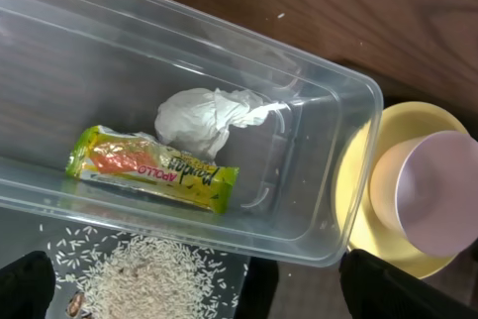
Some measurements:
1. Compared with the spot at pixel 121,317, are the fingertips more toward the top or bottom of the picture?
top
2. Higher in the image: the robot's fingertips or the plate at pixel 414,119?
the plate at pixel 414,119
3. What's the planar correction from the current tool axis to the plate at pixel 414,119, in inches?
9.0 in right / 1.6 in down
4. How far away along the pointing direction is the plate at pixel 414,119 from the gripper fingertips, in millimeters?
approx. 246 mm
